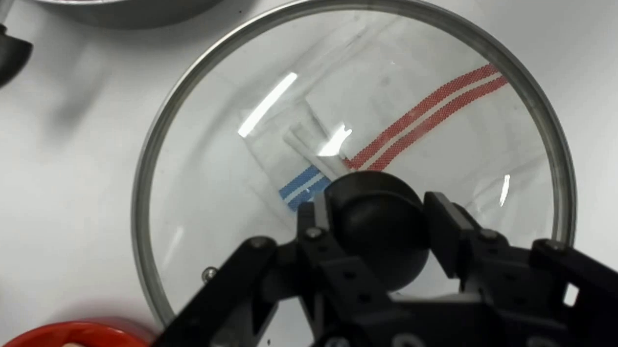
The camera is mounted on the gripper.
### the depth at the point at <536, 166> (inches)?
It's 12.1 inches away.

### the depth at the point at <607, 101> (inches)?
It's 12.8 inches away.

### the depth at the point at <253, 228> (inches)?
It's 13.1 inches away.

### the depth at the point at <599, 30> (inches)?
It's 12.5 inches away.

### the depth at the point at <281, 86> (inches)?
It's 11.9 inches away.

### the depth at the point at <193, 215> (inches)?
It's 13.2 inches away.

